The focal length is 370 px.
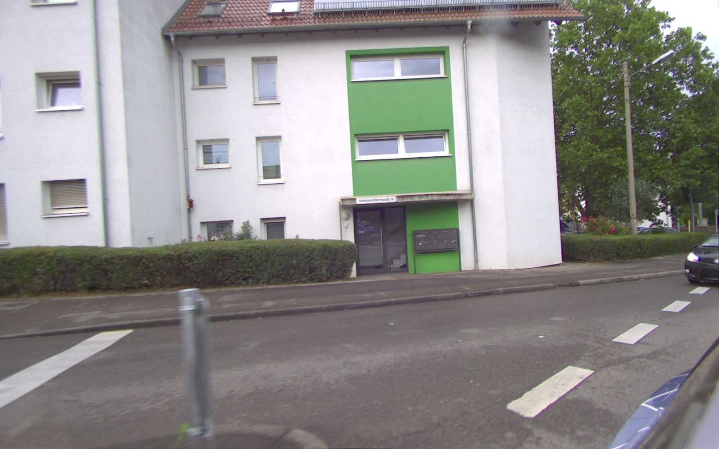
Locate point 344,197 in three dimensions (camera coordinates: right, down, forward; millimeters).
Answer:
(-329, -698, 11862)

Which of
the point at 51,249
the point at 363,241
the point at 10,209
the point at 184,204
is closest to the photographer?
the point at 51,249

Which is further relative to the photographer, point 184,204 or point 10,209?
point 184,204

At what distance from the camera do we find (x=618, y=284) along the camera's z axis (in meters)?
10.1

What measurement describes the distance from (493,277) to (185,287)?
847 cm

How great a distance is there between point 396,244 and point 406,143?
4.30 metres

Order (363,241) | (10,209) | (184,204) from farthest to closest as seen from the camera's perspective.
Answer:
(363,241)
(184,204)
(10,209)

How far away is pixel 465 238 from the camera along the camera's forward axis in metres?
13.2

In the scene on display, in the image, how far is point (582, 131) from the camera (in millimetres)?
25556

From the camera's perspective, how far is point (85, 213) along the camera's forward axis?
9817 mm

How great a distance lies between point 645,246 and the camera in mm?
17068

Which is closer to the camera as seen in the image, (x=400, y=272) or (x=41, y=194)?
(x=41, y=194)

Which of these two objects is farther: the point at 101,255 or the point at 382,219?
the point at 382,219

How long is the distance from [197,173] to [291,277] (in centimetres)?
545

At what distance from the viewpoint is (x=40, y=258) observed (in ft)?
28.1

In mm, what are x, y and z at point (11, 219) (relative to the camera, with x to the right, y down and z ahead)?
(-9065, -17, 9803)

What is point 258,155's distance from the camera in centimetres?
1324

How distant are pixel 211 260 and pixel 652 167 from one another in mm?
25213

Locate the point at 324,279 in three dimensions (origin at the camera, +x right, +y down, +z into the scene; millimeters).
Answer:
(-859, 1631, 10653)

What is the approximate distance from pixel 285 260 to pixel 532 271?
8166mm

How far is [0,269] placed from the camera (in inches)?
330

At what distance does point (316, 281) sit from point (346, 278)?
899 millimetres

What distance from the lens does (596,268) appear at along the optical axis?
12.9 meters
